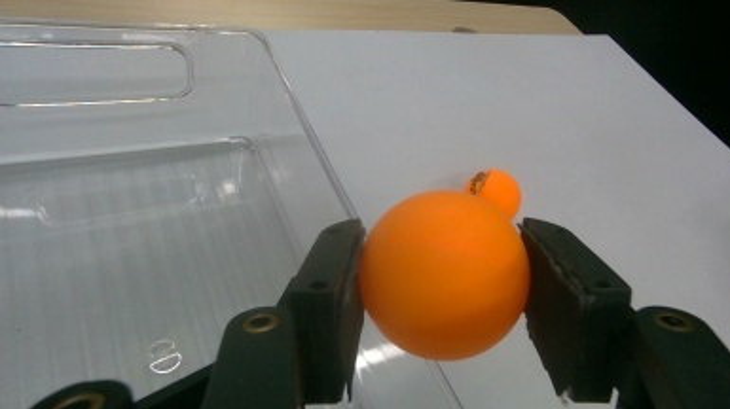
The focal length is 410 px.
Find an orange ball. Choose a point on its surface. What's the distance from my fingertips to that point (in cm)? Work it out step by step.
Where the fingertips would meet: at (437, 254), depth ~ 11.4 cm
Orange ball: at (444, 269), depth ~ 8.0 cm
Ahead = object depth - fingertip depth = 8.0 - 11.4 = -3.4 cm
Right of the fingertips ~ -0.1 cm
Down from the fingertips ~ 0.1 cm
Total distance = sqrt(ahead**2 + right**2 + down**2) = sqrt((-3.4)**2 + (-0.1)**2 + 0.1**2) = 3.4 cm
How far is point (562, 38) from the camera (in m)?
0.530
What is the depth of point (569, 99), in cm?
44.7
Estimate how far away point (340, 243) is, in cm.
9.2
